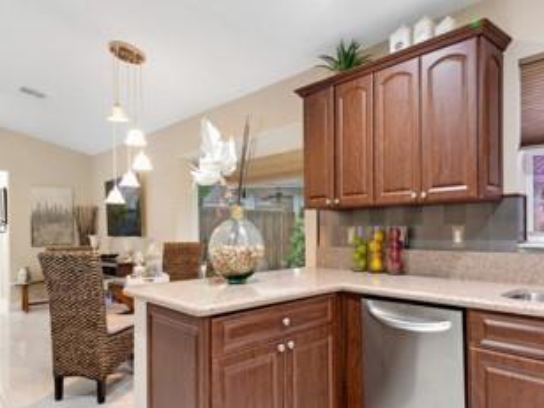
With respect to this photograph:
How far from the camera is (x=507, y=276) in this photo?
212cm

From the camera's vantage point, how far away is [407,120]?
7.65 feet

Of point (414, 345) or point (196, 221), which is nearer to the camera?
point (414, 345)

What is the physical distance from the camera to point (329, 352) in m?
2.08

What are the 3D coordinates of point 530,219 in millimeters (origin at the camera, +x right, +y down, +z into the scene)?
(1445, 92, 2161)

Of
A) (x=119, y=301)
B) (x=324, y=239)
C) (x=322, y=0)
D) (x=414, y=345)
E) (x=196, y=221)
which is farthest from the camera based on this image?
(x=196, y=221)

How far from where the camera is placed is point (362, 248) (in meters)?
2.78

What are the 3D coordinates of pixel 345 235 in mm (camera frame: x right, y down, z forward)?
(565, 242, 3034)

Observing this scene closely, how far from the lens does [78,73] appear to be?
4.60 meters

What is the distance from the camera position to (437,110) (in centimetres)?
219

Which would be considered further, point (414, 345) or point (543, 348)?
point (414, 345)

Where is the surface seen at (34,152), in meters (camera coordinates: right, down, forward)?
(-3.68, -0.78, 7.37)

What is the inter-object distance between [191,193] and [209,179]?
3516 millimetres

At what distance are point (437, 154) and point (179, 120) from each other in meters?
3.94

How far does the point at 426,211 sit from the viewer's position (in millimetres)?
2537

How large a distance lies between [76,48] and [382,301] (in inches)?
139

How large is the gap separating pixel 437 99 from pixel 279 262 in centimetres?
257

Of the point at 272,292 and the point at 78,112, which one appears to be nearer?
the point at 272,292

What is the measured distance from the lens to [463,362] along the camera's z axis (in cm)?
165

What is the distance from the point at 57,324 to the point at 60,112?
12.0ft

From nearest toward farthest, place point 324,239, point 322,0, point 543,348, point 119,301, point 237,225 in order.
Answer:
point 543,348
point 237,225
point 322,0
point 324,239
point 119,301

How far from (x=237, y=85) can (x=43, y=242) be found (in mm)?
4971

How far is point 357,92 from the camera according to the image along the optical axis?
261cm
